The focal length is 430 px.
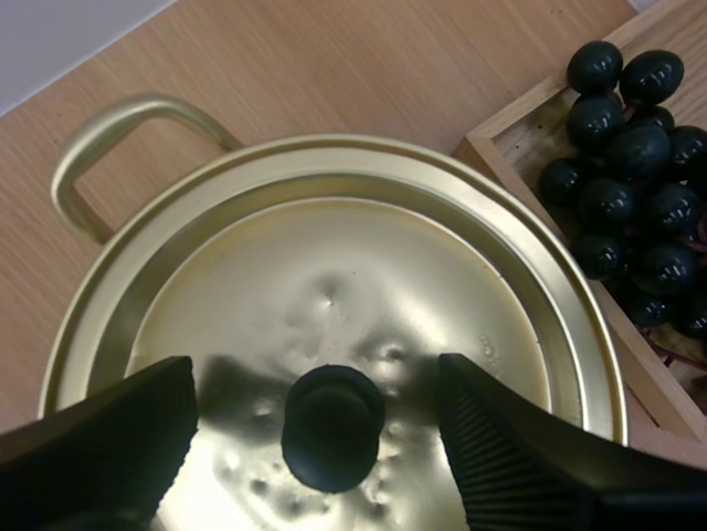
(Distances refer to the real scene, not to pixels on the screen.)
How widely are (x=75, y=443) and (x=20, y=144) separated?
0.673 feet

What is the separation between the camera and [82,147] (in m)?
0.115

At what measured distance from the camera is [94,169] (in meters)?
0.209

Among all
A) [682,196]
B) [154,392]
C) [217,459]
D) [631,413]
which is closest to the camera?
[154,392]

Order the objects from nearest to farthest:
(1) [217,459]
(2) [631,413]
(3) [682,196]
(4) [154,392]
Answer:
(4) [154,392] < (1) [217,459] < (3) [682,196] < (2) [631,413]

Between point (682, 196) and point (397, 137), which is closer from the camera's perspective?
point (682, 196)

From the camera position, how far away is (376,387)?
0.406 feet

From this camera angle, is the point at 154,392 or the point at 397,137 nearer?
the point at 154,392

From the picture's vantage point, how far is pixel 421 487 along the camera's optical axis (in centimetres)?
12.4

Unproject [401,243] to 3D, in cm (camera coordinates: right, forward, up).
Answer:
(1.3, 13.6, 0.6)

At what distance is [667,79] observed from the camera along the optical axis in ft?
0.541

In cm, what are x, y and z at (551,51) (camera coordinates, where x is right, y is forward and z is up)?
(9.6, 21.6, 10.8)

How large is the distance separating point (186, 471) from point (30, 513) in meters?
0.070

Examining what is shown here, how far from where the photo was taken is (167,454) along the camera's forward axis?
0.100m

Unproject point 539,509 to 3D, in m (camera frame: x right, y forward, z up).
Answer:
(0.026, 0.061, -0.035)

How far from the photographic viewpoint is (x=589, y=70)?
17.2 centimetres

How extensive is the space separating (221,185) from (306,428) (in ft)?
0.253

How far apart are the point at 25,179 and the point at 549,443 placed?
24.9 cm

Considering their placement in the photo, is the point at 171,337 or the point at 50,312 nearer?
the point at 171,337

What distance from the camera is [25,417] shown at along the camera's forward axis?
19.6 centimetres

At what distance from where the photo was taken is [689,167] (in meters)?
0.158

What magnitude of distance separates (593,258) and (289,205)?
0.117 meters

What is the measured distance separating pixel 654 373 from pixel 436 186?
127 mm
